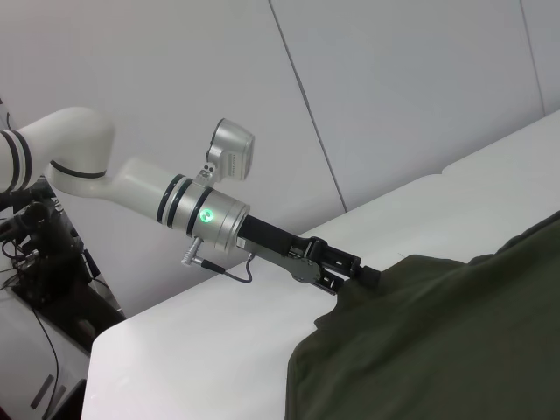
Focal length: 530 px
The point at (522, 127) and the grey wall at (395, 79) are 10 in apart.
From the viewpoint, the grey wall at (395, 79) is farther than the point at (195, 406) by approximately 12 in.
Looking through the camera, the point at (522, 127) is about 37 in away.
